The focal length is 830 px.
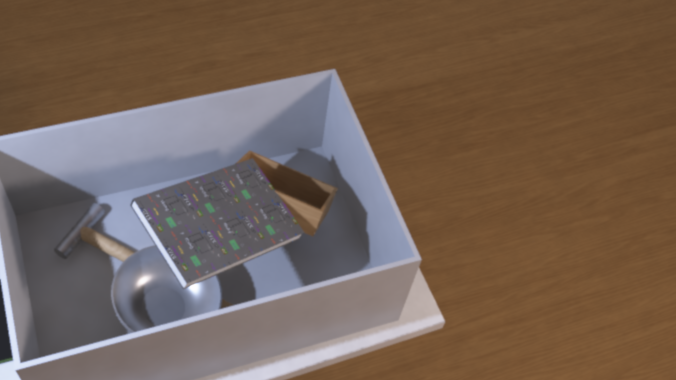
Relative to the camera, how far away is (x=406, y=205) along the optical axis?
2.702 metres

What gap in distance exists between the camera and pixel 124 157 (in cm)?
146.3

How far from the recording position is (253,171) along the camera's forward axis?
1.386 m

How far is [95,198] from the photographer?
60.20 inches

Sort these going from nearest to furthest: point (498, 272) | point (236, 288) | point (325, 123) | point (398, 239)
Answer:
point (398, 239), point (236, 288), point (325, 123), point (498, 272)

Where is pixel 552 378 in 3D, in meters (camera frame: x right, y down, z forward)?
(0.622, 0.547, 2.418)

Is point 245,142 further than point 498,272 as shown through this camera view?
No

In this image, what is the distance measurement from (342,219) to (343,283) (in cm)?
32.0

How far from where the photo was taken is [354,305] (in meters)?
1.334

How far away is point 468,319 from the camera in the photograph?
2496mm

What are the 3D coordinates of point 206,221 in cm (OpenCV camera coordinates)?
(-20.3, 4.9, 128.7)

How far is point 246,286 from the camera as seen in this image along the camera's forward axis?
4.792ft

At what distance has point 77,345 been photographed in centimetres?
137.0

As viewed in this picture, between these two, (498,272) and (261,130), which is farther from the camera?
(498,272)

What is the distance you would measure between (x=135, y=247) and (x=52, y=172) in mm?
193

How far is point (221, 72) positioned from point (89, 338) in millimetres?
1691

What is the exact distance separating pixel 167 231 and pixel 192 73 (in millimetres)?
1758
